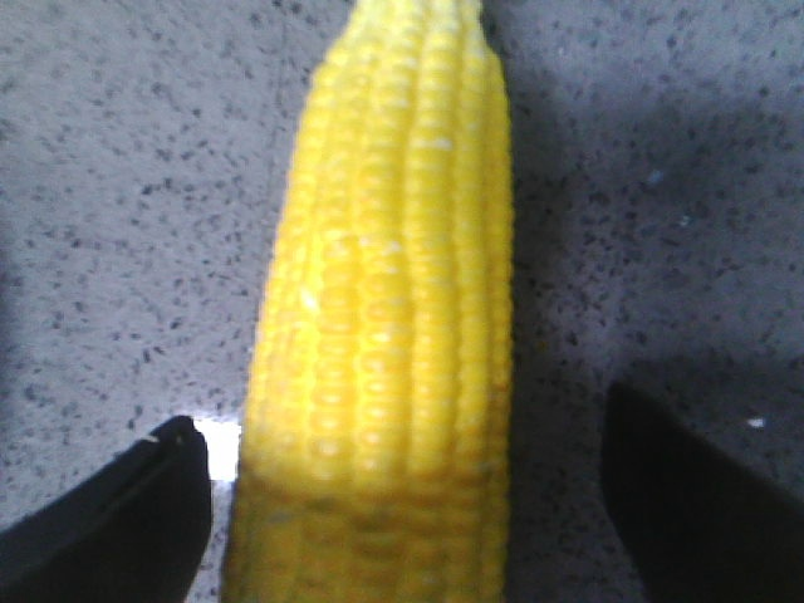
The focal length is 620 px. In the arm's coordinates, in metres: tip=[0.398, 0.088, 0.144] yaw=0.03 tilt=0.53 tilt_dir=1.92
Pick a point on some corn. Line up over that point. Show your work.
Corn: at (372, 493)
Where the gripper would land: (413, 456)
Gap right in the image ≈ -0.003 m
Gap up in the image ≈ -0.002 m
Image right, in the arm's axes = (cos(yaw), sin(yaw)) = (cos(0.03), sin(0.03)) = (1.000, 0.030)
Image up, in the arm's axes = (-sin(yaw), cos(yaw)) = (-0.030, 1.000)
Move = gap right × image right + gap up × image up = -0.003 × (1.000, 0.030) + (-0.002) × (-0.030, 1.000) = (-0.003, -0.002) m
Target = tip + move = (0.398, 0.088) + (-0.003, -0.002) = (0.395, 0.086) m
Distance to move = √((-0.003)² + (-0.002)²) = 0.004 m
Lined up before moving (within 0.02 m)? 0.004 < 0.02, so yes
